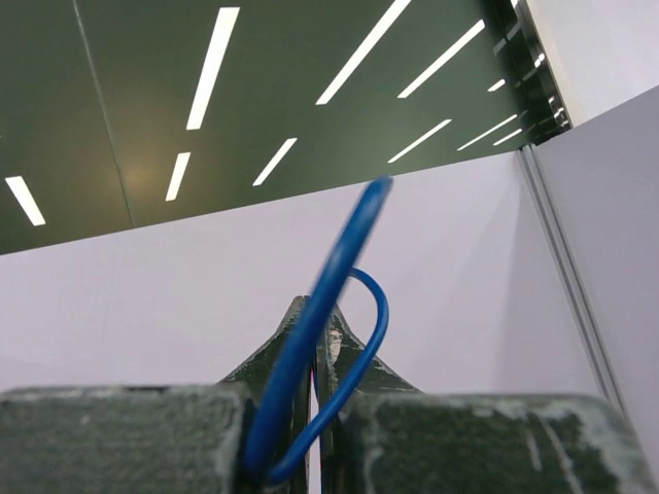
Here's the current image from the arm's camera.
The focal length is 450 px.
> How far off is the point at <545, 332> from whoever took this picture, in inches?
Depth: 36.6 in.
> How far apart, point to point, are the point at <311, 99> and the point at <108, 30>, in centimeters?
About 44.3 cm apart.
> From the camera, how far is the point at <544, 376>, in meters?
Approximately 0.905 m.
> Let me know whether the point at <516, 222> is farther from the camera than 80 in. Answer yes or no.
No.
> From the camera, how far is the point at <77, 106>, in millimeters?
Estimated at 832 mm.
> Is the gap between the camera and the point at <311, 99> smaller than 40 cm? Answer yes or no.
No.
